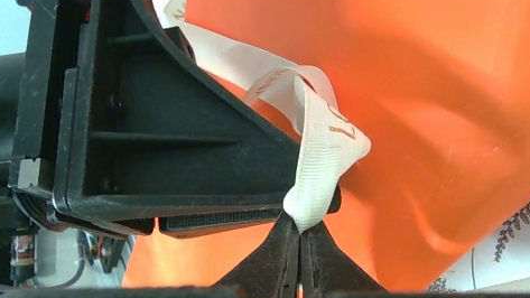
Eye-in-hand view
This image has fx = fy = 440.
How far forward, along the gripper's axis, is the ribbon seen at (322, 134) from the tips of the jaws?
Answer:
Looks like 1.8 cm.
